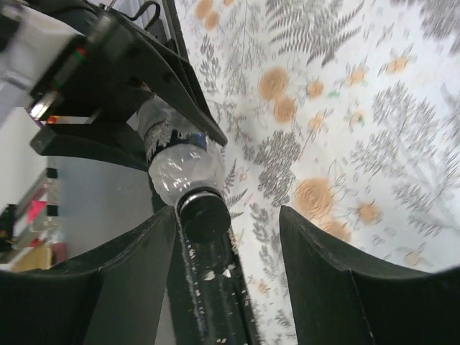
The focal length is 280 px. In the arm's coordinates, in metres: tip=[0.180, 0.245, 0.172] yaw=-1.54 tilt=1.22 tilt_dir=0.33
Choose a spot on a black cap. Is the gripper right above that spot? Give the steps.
Black cap: at (205, 215)
Going straight down, the gripper lands at: (331, 227)
Gap right in the image ≈ -0.021 m
Gap up in the image ≈ 0.000 m
Image right, in the arm's axes = (cos(yaw), sin(yaw)) = (cos(-1.54), sin(-1.54)) = (0.031, -1.000)
Image up, in the arm's axes = (-sin(yaw), cos(yaw)) = (1.000, 0.031)
Move = gap right · image right + gap up · image up = -0.021 · (0.031, -1.000) + 0.000 · (1.000, 0.031) = (-0.001, 0.021) m
Goal = tip + move = (0.180, 0.245) + (-0.001, 0.021) = (0.179, 0.266) m
Length of the move = √((-0.001)² + 0.021²) = 0.021 m
Lined up (within 0.02 m)? 0.021 ≥ 0.02, so no
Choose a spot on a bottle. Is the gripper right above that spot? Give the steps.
Bottle: at (185, 162)
Going straight down, the gripper lands at: (331, 227)
Gap right in the image ≈ -0.040 m
Gap up in the image ≈ 0.035 m
Image right, in the arm's axes = (cos(yaw), sin(yaw)) = (cos(-1.54), sin(-1.54)) = (0.031, -1.000)
Image up, in the arm's axes = (-sin(yaw), cos(yaw)) = (1.000, 0.031)
Move = gap right · image right + gap up · image up = -0.040 · (0.031, -1.000) + 0.035 · (1.000, 0.031) = (0.034, 0.041) m
Goal = tip + move = (0.180, 0.245) + (0.034, 0.041) = (0.214, 0.286) m
Length of the move = √(0.034² + 0.041²) = 0.053 m
Lined up (within 0.02 m)? 0.053 ≥ 0.02, so no
